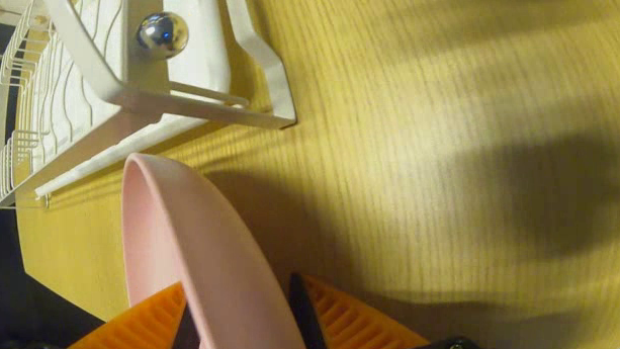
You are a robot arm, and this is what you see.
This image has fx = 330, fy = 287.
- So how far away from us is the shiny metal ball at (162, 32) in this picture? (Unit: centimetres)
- Around 7.8 cm.
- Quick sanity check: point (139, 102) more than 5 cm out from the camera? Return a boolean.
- true
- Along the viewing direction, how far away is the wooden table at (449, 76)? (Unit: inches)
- It's 4.8 in away.
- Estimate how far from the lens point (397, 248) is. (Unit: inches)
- Point (397, 248) sits about 5.3 in away.
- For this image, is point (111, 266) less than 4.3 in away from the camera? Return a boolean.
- false
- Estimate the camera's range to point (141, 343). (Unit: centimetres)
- That's 8.2 cm.
